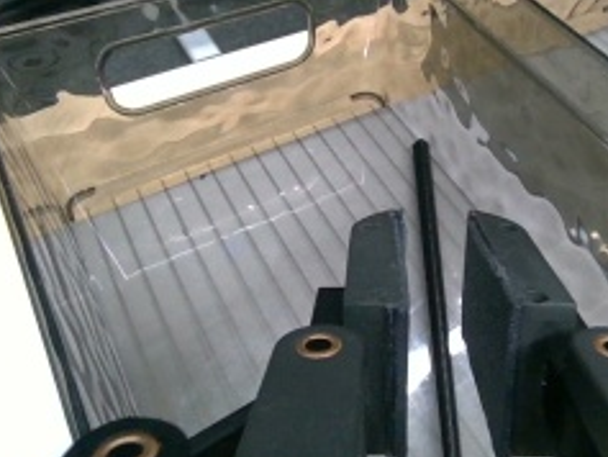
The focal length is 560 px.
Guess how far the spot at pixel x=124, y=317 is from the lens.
I'd estimate 21.2 cm.

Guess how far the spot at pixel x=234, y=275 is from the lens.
I'd estimate 21.8 cm.

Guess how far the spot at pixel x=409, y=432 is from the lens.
I'd estimate 18.0 cm.

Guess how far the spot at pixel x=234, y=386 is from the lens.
I'd estimate 19.3 cm.

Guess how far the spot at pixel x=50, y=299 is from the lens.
I'd estimate 13.6 cm.

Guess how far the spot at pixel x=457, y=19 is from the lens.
I'd estimate 19.5 cm.

